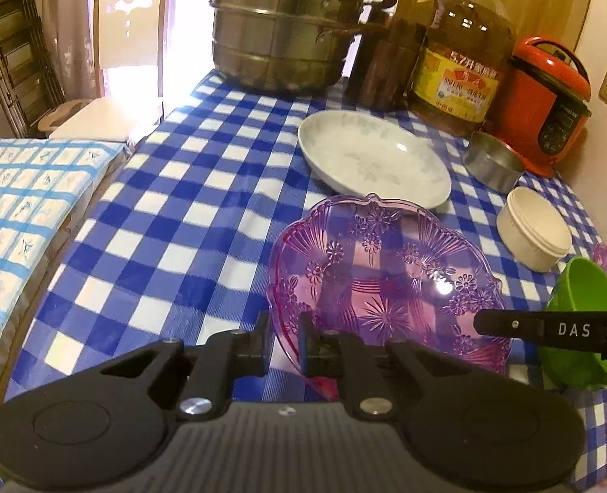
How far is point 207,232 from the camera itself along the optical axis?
0.270 metres

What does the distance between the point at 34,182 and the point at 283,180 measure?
32.32 inches

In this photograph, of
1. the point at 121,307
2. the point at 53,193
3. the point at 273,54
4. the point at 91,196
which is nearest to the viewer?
the point at 121,307

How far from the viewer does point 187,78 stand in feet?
4.021

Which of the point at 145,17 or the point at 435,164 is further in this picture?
the point at 145,17

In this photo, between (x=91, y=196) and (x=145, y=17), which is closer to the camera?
(x=91, y=196)

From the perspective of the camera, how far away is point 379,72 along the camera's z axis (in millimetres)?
490

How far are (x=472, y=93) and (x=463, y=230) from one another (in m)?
0.295

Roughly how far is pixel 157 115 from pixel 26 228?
2.679ft

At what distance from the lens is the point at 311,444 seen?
0.162 feet

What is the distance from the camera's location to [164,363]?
0.074 meters

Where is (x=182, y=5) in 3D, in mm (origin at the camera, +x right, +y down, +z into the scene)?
(-538, -1110, 1004)

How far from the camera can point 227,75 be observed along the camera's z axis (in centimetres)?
46.9

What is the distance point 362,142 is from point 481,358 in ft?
1.088

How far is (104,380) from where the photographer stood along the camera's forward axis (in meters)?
0.059

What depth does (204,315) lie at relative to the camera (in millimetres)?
218

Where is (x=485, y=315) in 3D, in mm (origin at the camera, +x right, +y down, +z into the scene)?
(114, 43, 163)

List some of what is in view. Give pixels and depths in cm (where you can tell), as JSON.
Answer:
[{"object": "blue checked tablecloth", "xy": [196, 213], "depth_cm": 28.2}, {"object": "steamer pot", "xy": [278, 36], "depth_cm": 39.4}, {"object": "white floral plate", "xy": [372, 164], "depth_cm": 38.5}, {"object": "clear purple plastic plate", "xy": [385, 279]}]
